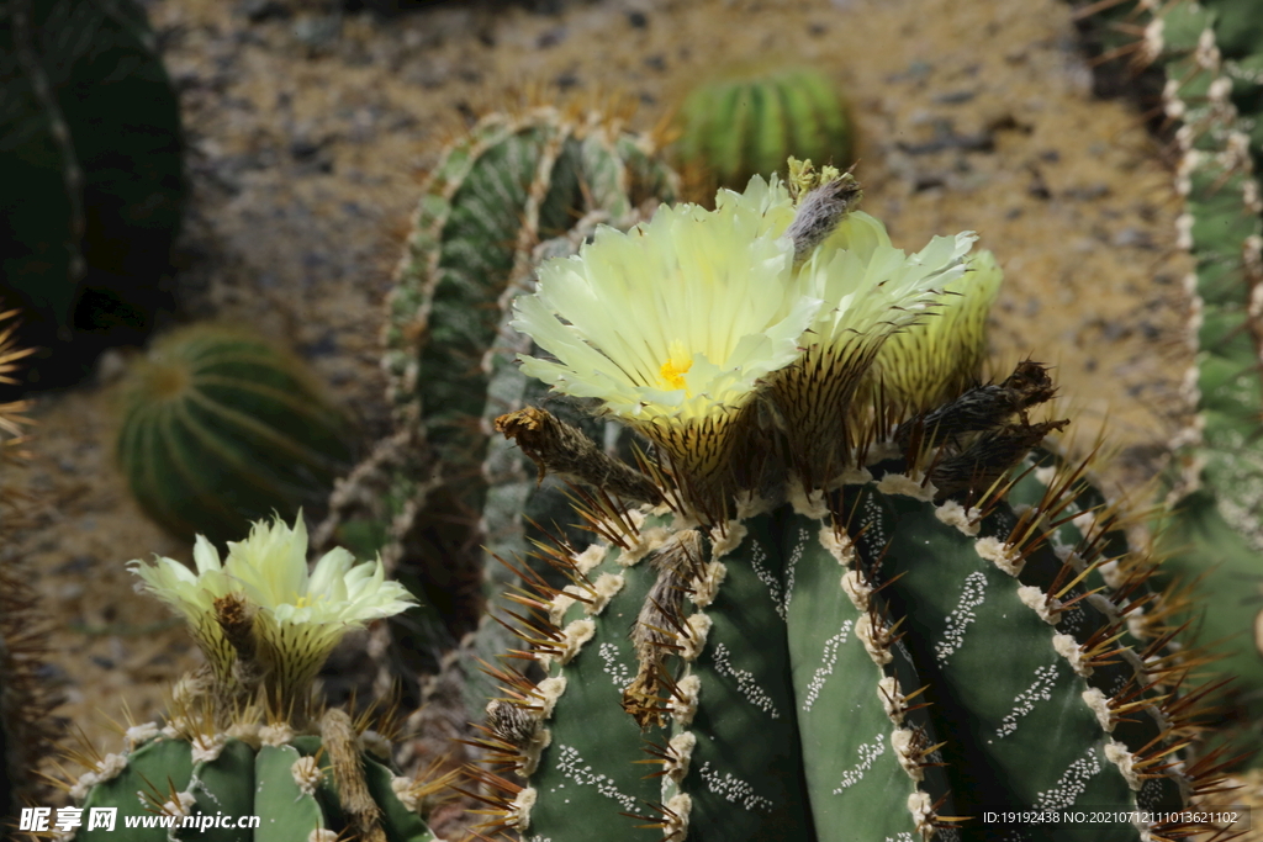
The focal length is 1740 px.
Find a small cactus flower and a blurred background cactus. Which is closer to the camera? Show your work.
Small cactus flower: pixel (271, 605), depth ≈ 57.7 cm
Blurred background cactus: pixel (474, 349), depth ≈ 79.7 cm
Comparison: 57.7 < 79.7
Closer to the camera: small cactus flower
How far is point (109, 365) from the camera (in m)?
1.01
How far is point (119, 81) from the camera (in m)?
0.97
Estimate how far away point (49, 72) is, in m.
0.93
